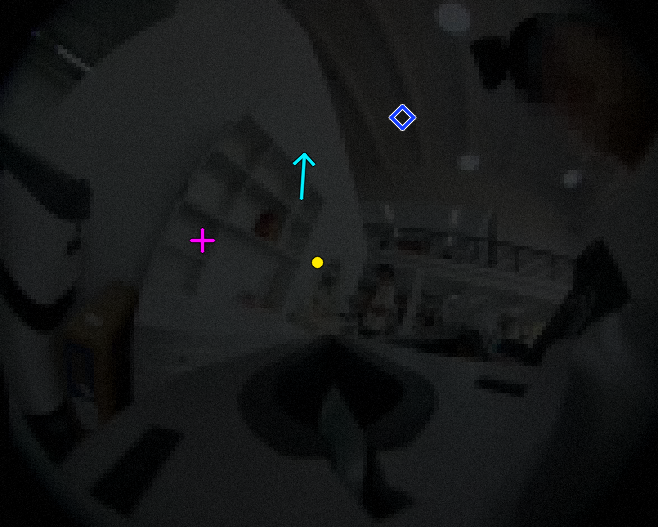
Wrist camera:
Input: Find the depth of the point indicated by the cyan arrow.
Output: Its depth is about 4.8 feet.
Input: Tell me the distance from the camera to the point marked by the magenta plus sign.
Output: Close to 3.0 feet.
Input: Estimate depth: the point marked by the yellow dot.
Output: It's 6.4 feet away.
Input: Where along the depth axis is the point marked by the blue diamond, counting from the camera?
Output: Close to 11.7 feet.
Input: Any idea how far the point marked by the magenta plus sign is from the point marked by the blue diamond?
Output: They're about 19.3 feet apart.
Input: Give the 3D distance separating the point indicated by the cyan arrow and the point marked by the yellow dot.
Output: roughly 4.0 feet
